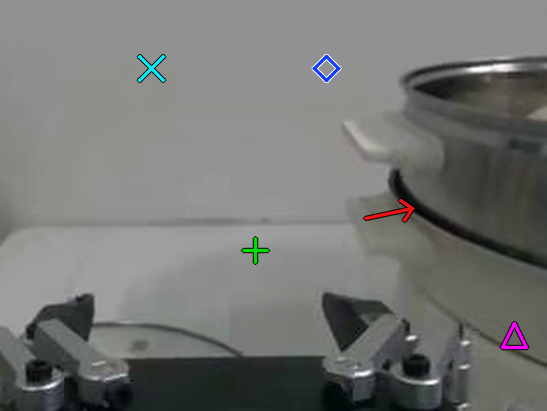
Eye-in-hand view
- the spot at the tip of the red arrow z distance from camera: 368mm
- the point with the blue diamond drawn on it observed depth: 669mm
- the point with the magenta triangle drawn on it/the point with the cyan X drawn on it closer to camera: the point with the magenta triangle drawn on it
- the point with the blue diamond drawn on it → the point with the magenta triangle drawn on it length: 415mm
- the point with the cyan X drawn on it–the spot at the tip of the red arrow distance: 396mm
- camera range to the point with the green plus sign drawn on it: 657mm
